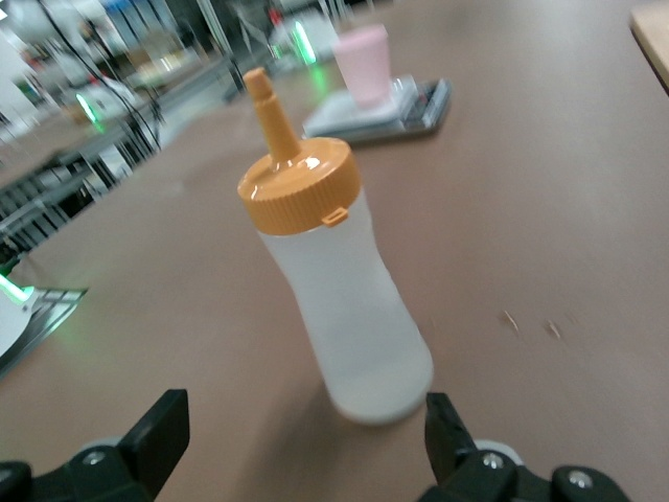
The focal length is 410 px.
The distance from the camera to the bottle at <335, 283> is 7.2 inches.
Looking through the camera, the spot at <490, 472> is about 3.9 inches away.
The distance between the camera and the spot at <490, 342> comes out to 10.1 inches.
Between the spot at <247, 307> and the spot at <98, 146>, the one that lies farther from the camera is the spot at <98, 146>.
Out of the spot at <45, 199> and the spot at <40, 269>, the one further from the camera is the spot at <45, 199>.
Along the camera's viewing axis, the spot at <35, 433> is 12.8 inches out.
